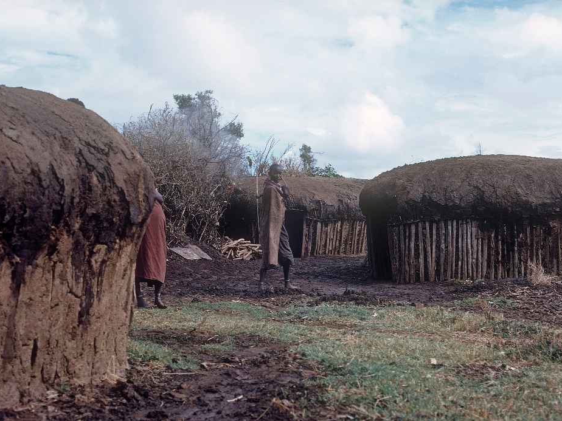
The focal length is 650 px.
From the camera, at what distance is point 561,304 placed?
8062mm

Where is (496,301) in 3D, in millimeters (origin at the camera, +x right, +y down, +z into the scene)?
(2790, 1180, 8440)

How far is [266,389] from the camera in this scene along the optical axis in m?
3.81

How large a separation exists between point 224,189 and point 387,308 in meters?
10.3

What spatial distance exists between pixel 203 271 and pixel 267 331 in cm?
763

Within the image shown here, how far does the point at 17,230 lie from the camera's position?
10.4 ft

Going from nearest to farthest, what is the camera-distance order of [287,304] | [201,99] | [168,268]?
[287,304], [168,268], [201,99]

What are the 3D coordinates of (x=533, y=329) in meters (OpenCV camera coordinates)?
(2.31, 1.09, 5.99)

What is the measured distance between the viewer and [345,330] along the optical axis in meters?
6.04

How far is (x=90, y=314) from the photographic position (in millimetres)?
3628

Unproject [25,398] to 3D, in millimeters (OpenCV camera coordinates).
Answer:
(-1290, 951, 3311)

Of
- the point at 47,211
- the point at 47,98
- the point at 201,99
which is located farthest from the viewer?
the point at 201,99

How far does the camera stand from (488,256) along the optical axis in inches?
432

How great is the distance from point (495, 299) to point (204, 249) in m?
8.95

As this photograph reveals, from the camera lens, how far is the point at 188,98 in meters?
31.2

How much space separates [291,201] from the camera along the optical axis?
17.5m

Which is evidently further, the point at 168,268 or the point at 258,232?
the point at 258,232

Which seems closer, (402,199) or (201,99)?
(402,199)

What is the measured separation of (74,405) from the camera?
337 cm

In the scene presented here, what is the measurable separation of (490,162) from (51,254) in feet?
32.3

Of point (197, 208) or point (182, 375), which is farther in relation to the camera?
point (197, 208)

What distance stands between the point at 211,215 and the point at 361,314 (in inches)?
405

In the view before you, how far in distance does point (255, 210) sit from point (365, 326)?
1183 centimetres
